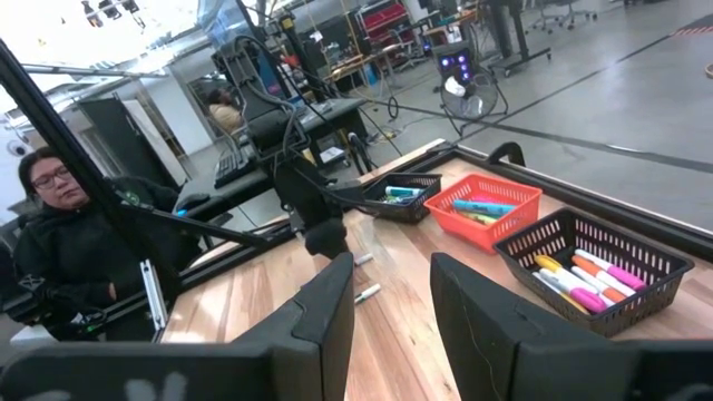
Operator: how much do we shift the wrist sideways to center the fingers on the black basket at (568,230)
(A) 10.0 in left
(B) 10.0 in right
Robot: (B) 10.0 in right
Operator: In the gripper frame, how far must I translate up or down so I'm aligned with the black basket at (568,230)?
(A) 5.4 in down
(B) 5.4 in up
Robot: (A) 5.4 in down
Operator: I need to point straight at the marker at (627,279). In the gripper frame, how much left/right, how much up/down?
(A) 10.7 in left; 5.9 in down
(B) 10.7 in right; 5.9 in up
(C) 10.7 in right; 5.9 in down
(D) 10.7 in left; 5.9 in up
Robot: (C) 10.7 in right; 5.9 in down
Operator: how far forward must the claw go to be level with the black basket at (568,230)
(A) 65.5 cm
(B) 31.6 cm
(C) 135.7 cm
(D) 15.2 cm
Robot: (B) 31.6 cm
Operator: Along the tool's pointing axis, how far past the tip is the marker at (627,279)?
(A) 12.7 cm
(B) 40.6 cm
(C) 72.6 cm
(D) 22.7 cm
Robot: (D) 22.7 cm
